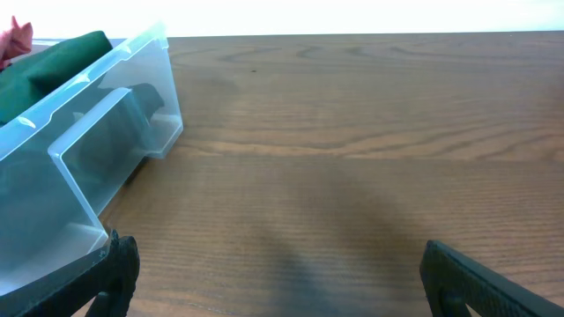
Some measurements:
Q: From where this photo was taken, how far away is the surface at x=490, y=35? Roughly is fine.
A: 51 centimeters.
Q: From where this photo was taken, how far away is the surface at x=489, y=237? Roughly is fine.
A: 24 centimeters.
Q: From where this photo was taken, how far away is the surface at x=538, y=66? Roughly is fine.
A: 43 centimeters.
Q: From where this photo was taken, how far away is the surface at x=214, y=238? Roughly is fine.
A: 25 centimeters.
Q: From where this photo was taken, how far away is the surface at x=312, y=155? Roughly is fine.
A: 32 centimeters.
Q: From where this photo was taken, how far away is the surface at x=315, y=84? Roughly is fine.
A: 43 centimeters.
